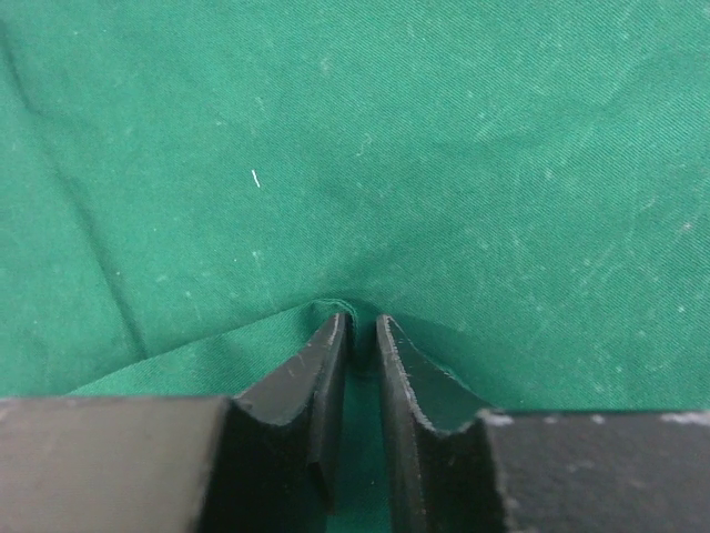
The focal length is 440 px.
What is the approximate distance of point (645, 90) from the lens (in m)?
0.133

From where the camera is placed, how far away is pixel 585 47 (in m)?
0.136

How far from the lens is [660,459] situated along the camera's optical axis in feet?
0.101

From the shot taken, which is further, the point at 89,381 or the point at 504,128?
the point at 89,381

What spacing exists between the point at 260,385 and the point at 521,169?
107 mm

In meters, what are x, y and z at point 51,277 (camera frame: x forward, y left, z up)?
(0.186, 0.135, -0.002)

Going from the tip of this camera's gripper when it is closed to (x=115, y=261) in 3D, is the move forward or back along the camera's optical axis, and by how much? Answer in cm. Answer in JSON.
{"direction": "forward", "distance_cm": 2.9}

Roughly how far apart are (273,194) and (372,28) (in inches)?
2.67

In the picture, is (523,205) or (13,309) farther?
(13,309)

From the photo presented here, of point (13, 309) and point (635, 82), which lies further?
point (13, 309)

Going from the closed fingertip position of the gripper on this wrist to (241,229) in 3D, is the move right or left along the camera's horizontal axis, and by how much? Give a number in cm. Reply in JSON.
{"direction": "left", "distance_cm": 4.5}

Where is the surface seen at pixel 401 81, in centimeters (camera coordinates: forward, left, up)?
(15.0, -1.3, 6.6)

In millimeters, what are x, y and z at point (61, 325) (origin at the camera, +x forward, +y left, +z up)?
(186, 131, -23)

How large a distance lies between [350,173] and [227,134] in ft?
0.166

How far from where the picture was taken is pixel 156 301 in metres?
0.175

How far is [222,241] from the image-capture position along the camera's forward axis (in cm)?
16.8

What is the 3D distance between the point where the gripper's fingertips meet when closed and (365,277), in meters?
0.018

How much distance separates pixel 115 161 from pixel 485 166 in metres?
0.145

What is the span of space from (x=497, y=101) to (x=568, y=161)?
30 millimetres

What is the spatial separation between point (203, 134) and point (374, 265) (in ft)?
0.275

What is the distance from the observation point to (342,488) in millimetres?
157

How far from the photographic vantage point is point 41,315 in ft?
0.619

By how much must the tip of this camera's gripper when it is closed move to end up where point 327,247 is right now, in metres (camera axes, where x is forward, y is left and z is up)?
(0.009, 0.012, 0.027)

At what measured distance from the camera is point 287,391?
8.3cm

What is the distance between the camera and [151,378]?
171 millimetres
